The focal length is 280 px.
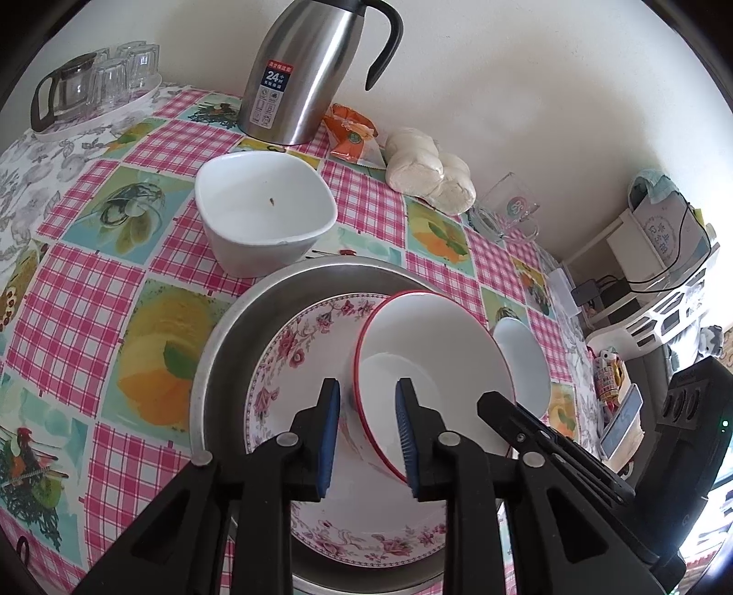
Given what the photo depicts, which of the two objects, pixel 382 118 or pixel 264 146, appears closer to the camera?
pixel 264 146

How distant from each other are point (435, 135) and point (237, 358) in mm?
531

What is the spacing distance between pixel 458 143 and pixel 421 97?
12.4cm

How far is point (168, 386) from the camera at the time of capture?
0.507ft

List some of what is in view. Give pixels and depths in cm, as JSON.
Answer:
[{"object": "round metal basin", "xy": [238, 330], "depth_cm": 14.2}, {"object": "white squarish bowl", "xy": [266, 201], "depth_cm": 25.1}, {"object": "pale blue bowl", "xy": [522, 361], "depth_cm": 29.3}, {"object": "floral plate", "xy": [292, 356], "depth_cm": 16.8}, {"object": "steel thermos jug", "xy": [297, 77], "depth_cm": 24.2}]

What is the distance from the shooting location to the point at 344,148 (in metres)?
0.337

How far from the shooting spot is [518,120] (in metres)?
0.395

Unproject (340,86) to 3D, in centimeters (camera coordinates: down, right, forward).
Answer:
(-40.4, -4.5, 37.4)

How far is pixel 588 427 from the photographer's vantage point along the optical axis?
38.0 centimetres

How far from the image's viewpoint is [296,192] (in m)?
0.242

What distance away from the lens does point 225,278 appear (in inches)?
8.35

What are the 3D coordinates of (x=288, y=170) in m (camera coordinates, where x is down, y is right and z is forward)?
(-0.135, -0.071, 0.229)

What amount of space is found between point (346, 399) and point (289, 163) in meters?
0.215

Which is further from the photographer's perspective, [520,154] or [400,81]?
[520,154]

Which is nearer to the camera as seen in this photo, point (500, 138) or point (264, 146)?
point (264, 146)

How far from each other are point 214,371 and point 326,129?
1.282ft

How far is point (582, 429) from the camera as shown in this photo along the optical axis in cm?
36.7

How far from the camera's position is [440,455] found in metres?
0.073
